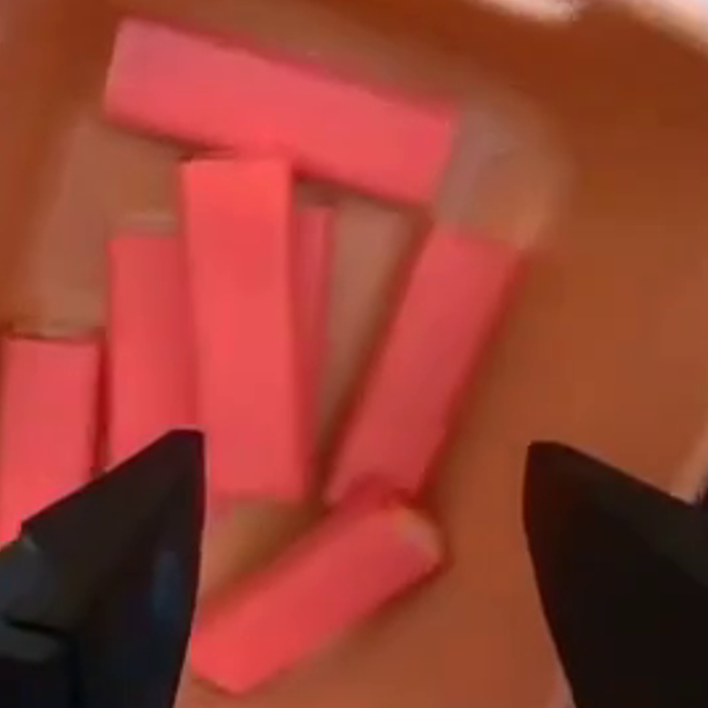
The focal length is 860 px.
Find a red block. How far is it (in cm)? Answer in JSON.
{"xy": [197, 91], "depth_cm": 19.0}
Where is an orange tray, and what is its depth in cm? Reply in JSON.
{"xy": [637, 160], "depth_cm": 17.1}
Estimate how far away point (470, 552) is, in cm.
19.2
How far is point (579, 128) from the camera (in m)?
0.190
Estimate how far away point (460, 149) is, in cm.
20.2
